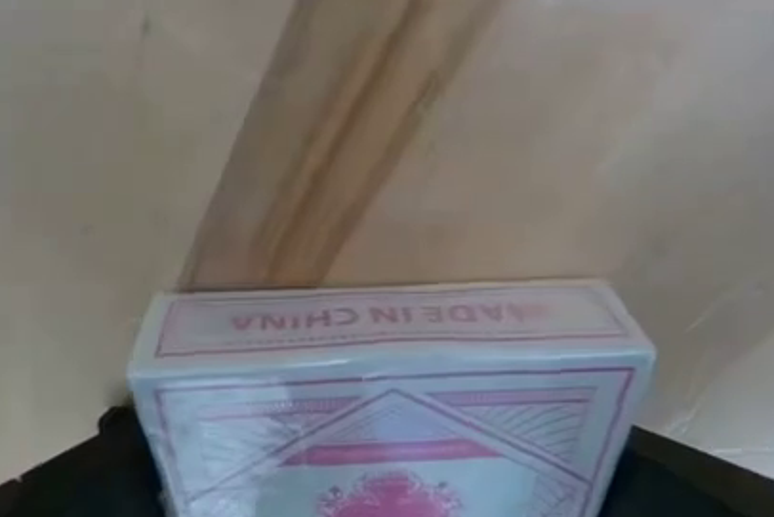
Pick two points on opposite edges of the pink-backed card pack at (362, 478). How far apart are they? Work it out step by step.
Real size ≈ 6.2 cm
Edges: (168, 486), (612, 470)
Size in pixels = √((612 − 168)² + (486 − 470)²) = 444 px
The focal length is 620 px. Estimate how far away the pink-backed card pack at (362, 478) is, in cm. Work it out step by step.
Distance = focal length × real size ÷ size in pixels = 620 × 6.2 ÷ 444 = 8.7 cm
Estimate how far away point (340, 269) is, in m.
0.08
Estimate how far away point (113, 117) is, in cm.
6.9
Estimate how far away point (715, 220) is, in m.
0.08
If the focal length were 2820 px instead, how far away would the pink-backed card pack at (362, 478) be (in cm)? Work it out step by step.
Distance = focal length × real size ÷ size in pixels = 2820 × 6.2 ÷ 444 = 39.4 cm
